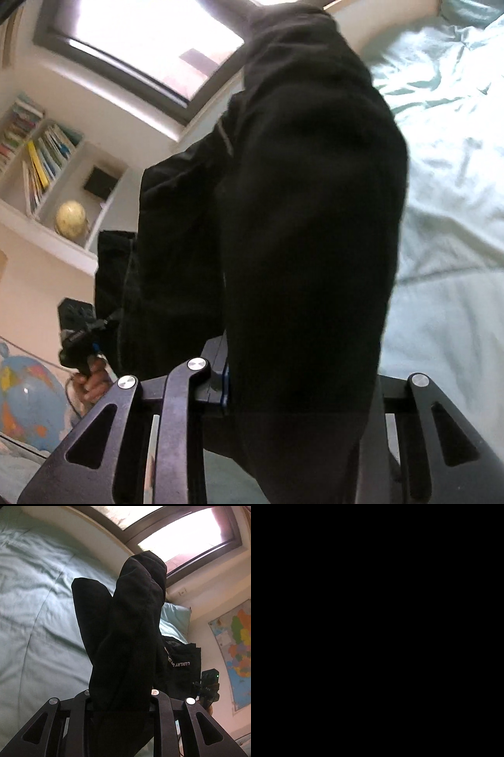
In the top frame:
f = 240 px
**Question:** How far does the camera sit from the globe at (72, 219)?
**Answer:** About 41.4 inches.

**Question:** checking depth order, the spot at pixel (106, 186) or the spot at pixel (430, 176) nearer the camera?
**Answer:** The spot at pixel (430, 176).

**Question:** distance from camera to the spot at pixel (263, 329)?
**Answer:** About 2.6 inches.

